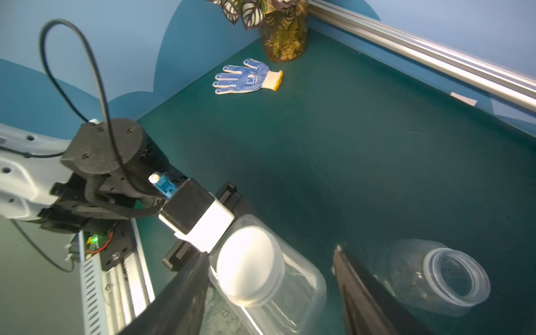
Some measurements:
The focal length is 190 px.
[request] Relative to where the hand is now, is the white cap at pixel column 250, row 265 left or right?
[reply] Left.
